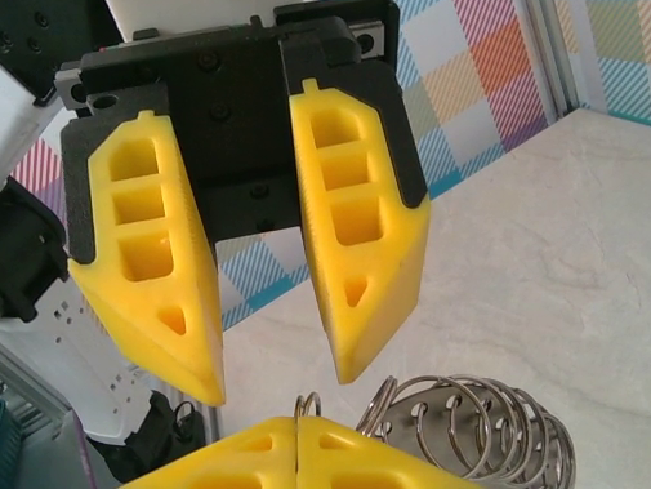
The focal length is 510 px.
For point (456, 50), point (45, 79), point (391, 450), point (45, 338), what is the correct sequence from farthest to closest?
point (456, 50) > point (45, 338) > point (45, 79) > point (391, 450)

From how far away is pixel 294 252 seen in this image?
2.870ft

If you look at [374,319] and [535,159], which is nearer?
[374,319]

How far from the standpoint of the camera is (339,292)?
0.102 meters

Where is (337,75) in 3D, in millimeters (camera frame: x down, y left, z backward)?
(-41, -3, -124)

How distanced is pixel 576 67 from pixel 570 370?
21.22 inches

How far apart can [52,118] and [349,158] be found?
0.742ft

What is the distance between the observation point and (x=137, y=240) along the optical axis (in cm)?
10.4

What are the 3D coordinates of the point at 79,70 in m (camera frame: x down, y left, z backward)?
(-0.049, 0.069, -0.137)

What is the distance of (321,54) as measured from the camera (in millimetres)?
127

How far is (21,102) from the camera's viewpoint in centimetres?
24.9

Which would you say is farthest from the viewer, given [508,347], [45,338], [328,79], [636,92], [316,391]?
[636,92]

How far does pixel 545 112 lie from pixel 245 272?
23.03 inches

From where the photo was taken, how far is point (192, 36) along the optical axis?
0.134m

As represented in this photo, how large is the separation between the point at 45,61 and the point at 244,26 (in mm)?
131

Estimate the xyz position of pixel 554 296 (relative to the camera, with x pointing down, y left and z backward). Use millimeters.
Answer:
(57, -252, -575)

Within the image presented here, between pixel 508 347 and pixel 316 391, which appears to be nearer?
pixel 508 347

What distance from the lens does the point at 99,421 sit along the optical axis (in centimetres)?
48.7

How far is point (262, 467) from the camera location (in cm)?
7.1

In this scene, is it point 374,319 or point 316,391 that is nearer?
point 374,319

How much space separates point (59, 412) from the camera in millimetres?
846

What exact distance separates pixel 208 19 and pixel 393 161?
7.3 cm

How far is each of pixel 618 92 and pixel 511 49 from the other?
16.9 centimetres
